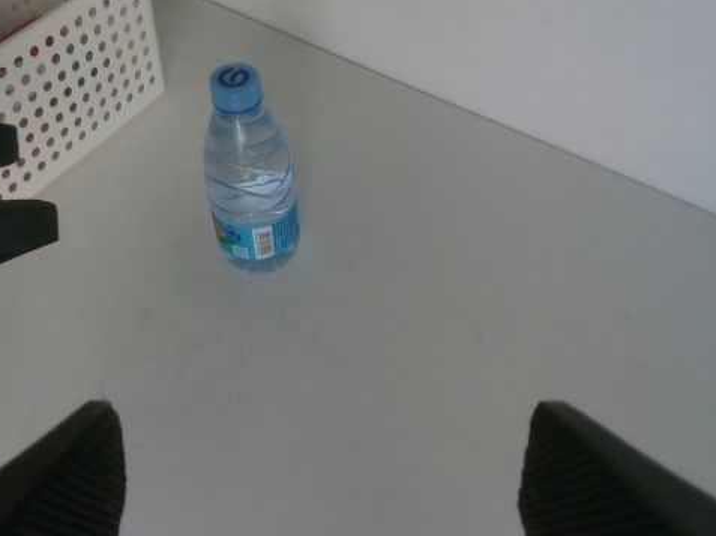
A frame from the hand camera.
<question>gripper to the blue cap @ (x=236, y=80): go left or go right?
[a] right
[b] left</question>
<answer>[b] left</answer>
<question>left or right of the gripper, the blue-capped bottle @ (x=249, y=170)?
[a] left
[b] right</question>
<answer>[a] left</answer>
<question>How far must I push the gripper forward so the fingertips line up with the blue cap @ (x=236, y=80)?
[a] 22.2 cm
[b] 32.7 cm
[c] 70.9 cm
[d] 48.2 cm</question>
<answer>[b] 32.7 cm</answer>
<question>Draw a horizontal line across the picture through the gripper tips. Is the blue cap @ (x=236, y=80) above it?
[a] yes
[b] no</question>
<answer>[a] yes</answer>
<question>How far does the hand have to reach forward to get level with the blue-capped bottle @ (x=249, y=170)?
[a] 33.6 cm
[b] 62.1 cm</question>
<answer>[a] 33.6 cm</answer>
